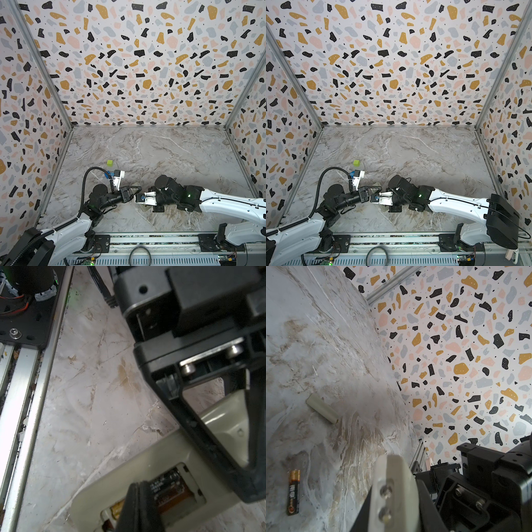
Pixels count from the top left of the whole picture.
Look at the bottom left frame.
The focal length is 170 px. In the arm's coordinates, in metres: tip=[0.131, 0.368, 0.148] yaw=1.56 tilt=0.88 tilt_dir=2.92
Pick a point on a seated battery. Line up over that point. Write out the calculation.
Seated battery: at (169, 489)
Going straight down, the gripper lands at: (110, 477)
Offset right in the picture ≈ 0.018 m
Offset up in the picture ≈ 0.000 m
Picture right, in the arm's axes = (cos(yaw), sin(yaw)) = (cos(1.56), sin(1.56)) = (0.011, 1.000)
Picture up, in the arm's axes = (-sin(yaw), cos(yaw)) = (-1.000, 0.011)
Move = offset right × picture right + offset up × picture up = 0.018 × (0.011, 1.000) + 0.000 × (-1.000, 0.011) = (0.000, 0.018) m
Target = tip + move = (0.131, 0.368) + (0.000, 0.018) = (0.131, 0.386) m
Distance to move = √(0.000² + 0.018²) = 0.018 m
Lined up before moving (within 0.02 m)? 0.018 < 0.02, so yes
